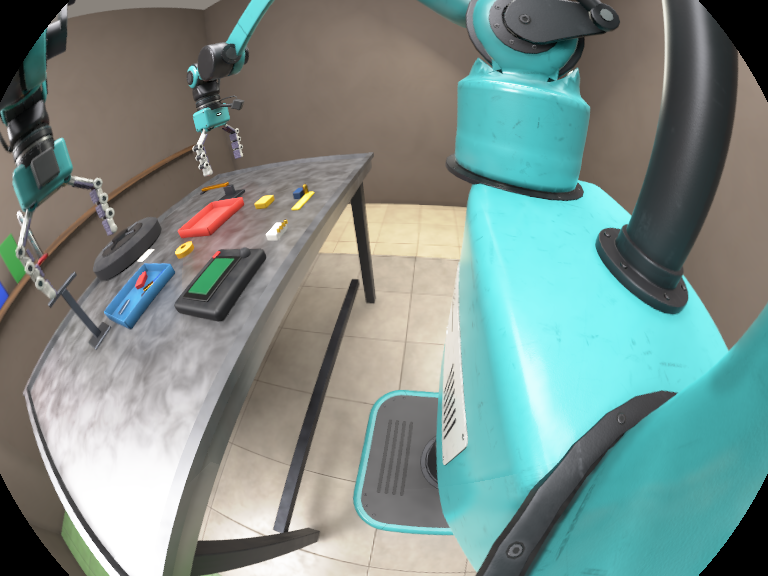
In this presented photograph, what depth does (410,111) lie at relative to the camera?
1.72 m

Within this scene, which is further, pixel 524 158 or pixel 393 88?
pixel 393 88

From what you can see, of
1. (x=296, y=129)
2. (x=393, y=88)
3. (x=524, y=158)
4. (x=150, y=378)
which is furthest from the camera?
(x=296, y=129)

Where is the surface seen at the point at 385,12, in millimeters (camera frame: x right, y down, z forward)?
(11, -2067, 1126)

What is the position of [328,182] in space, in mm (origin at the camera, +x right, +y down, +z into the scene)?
(-175, -333, 751)

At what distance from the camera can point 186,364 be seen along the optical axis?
29.2cm

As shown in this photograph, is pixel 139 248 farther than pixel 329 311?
No

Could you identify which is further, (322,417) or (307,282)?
(307,282)

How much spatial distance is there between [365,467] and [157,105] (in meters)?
2.65

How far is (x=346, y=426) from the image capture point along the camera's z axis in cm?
93.8

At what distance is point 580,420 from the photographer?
6.4 cm

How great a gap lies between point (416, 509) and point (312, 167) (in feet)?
3.98

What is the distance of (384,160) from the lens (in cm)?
205.2

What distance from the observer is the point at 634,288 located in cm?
10.1

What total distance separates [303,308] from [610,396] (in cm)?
148.0

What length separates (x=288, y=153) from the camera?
2092 mm

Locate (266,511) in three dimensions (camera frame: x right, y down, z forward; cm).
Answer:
(-45.4, 86.4, 65.1)

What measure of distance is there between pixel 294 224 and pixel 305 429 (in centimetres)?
68.9

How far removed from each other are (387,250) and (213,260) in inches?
56.08

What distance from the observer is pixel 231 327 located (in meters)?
0.34

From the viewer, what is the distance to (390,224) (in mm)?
2055

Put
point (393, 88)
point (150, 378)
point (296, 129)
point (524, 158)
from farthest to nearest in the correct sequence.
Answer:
point (296, 129)
point (393, 88)
point (150, 378)
point (524, 158)

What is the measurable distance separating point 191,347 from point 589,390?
453mm
